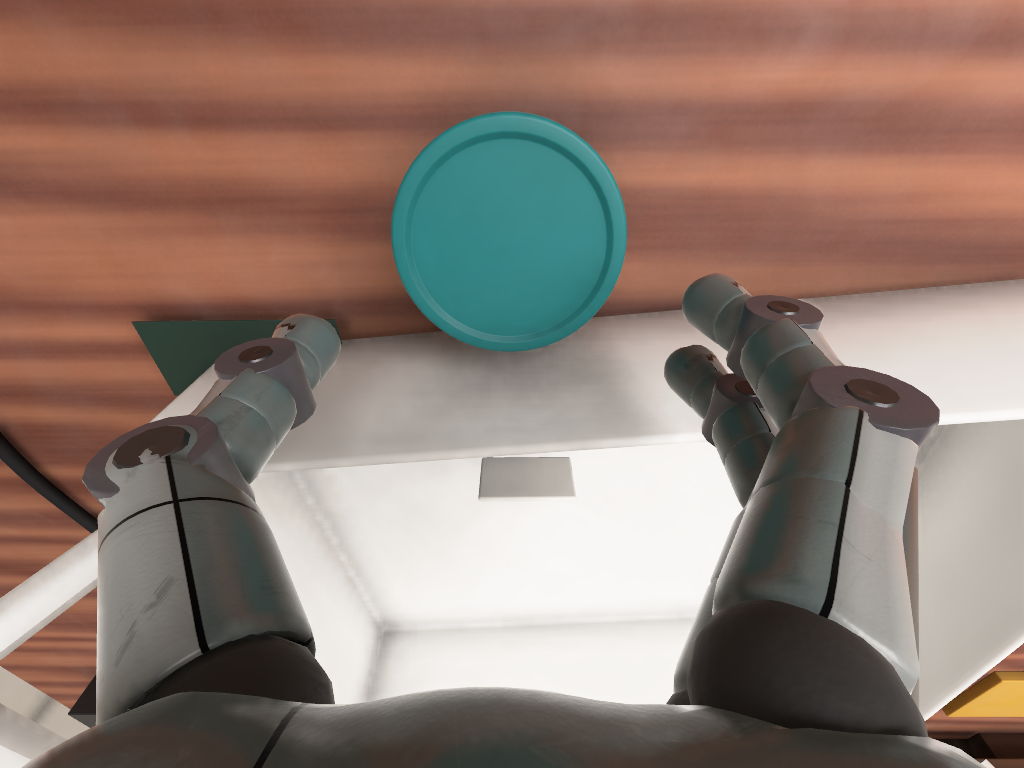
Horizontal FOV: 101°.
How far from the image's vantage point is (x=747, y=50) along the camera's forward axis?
7.12 inches

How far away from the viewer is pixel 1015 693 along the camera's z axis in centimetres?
54.0

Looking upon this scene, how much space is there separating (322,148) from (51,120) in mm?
125

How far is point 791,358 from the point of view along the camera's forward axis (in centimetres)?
8.1

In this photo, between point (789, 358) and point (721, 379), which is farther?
point (721, 379)

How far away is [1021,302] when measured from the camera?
8.40 inches

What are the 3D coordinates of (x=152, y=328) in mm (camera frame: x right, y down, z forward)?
(-212, -33, 248)

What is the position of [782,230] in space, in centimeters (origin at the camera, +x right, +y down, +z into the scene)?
(14.4, -8.2, 22.4)

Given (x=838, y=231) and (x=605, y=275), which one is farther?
(x=838, y=231)

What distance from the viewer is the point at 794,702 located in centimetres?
3.5

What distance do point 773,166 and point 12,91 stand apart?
35.6 cm

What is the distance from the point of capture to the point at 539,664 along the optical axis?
0.418m

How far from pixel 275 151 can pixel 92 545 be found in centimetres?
18.4

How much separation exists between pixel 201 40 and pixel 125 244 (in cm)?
11.7

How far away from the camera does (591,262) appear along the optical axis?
0.155 metres

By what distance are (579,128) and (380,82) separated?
3.63 inches

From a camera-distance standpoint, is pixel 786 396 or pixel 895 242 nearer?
pixel 786 396

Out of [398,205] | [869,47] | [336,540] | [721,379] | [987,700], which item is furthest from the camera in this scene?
[987,700]

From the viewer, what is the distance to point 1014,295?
0.220m

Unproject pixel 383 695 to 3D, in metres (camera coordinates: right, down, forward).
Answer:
(-0.125, 0.304, 0.410)

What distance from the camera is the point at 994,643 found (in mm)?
268

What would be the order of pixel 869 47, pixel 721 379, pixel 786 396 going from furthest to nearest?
pixel 869 47 → pixel 721 379 → pixel 786 396

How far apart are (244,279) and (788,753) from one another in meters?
0.286
